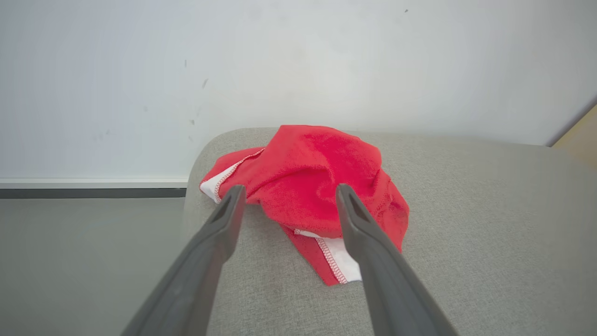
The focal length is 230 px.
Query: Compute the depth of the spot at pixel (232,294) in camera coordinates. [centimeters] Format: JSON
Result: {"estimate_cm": 19.5}
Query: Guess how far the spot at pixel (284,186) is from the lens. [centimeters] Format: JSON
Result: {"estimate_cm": 16.1}
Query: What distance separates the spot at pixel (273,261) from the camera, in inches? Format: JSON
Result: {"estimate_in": 8.1}
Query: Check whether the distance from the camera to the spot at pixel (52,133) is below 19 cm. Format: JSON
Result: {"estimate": false}
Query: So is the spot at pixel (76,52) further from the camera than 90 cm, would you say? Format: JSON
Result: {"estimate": false}
